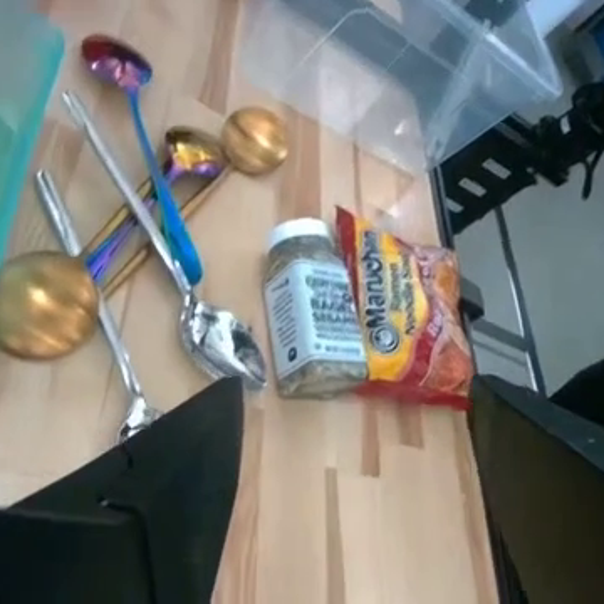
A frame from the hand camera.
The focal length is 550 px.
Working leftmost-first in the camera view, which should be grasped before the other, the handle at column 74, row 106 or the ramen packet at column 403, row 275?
The handle
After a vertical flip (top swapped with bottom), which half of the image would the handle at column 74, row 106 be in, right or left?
Left
